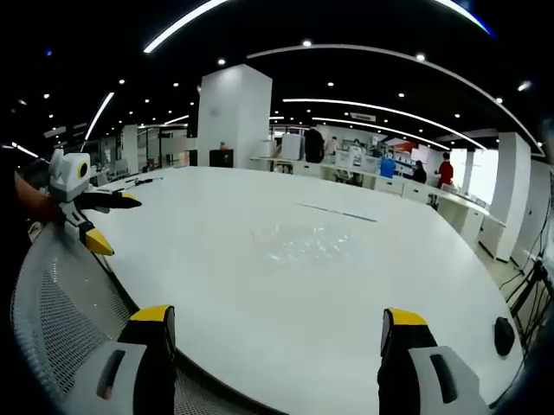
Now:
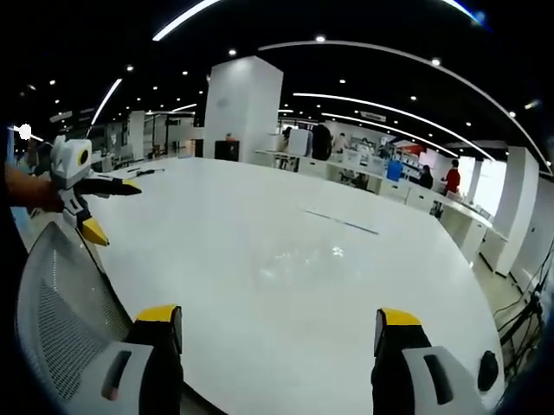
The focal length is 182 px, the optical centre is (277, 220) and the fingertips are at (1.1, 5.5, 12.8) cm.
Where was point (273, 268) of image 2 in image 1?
[274, 261]
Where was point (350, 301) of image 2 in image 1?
[355, 285]
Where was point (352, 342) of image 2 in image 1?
[357, 324]
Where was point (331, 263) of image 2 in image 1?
[333, 253]
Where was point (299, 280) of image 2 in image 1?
[302, 269]
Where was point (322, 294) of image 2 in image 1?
[327, 280]
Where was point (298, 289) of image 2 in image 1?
[302, 277]
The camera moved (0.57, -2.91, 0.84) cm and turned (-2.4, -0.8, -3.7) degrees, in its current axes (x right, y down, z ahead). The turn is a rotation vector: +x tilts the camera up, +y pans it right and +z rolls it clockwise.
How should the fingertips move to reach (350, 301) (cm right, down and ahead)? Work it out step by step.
In image 1: (355, 285)
Lens distortion: too large to triangulate
Depth by eye ≈ 27.5 cm
Right of the camera ≈ 12.6 cm
Down from the camera ≈ 13.9 cm
Offset = (right, down, depth) − fingertips = (12.6, 13.9, 27.5) − (1.1, 5.5, 12.8) = (11.5, 8.4, 14.7) cm
Between the fingers? no
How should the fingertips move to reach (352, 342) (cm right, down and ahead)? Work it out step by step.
In image 1: (357, 324)
Lens distortion: too large to triangulate
Depth by eye ≈ 20.0 cm
Right of the camera ≈ 10.7 cm
Down from the camera ≈ 17.3 cm
Offset = (right, down, depth) − fingertips = (10.7, 17.3, 20.0) − (1.1, 5.5, 12.8) = (9.6, 11.8, 7.2) cm
Between the fingers? no
